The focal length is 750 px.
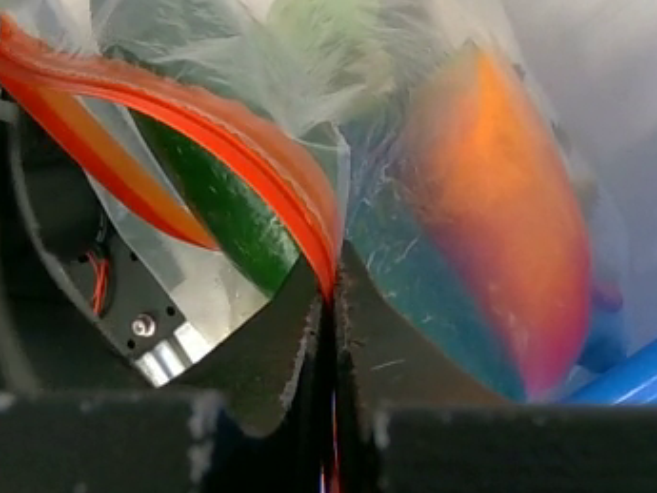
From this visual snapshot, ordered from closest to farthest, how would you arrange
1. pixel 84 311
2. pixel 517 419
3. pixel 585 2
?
1. pixel 517 419
2. pixel 84 311
3. pixel 585 2

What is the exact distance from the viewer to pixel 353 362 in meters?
0.095

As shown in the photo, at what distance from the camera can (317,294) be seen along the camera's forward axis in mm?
129

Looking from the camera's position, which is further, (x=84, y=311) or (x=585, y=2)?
(x=585, y=2)

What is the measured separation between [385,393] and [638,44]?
0.974 feet

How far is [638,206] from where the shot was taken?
1.125 ft

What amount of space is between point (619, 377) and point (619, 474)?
220 millimetres

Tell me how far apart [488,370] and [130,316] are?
29.2 cm

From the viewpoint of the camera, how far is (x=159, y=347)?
441 mm

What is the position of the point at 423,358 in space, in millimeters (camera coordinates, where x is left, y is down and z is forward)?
(-12, 15, 100)

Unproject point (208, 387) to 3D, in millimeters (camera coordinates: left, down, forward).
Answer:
(15, 17, 89)

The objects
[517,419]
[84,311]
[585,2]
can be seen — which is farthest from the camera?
[585,2]

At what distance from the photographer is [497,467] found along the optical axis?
3.5 cm

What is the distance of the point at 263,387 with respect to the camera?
0.090 metres

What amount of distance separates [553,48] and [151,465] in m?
0.343

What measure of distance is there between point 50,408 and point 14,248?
0.182m

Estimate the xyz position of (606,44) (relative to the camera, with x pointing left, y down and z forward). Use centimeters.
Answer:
(-12.5, -9.3, 33.5)

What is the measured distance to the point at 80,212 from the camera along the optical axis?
1.453ft

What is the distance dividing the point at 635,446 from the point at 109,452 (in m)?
0.024

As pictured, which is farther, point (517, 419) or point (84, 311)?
point (84, 311)

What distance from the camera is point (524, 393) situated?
0.218m

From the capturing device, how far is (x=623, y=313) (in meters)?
0.352
